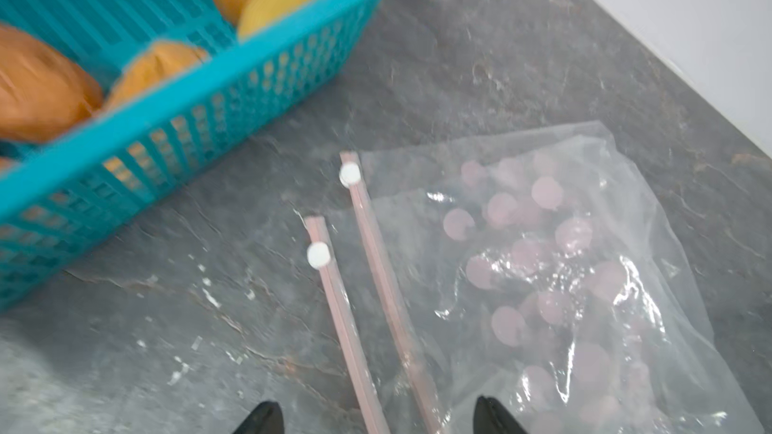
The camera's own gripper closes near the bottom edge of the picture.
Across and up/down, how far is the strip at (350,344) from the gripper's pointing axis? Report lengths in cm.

left 1.9 centimetres and down 6.5 centimetres

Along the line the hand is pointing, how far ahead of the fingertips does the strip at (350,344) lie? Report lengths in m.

0.093 metres

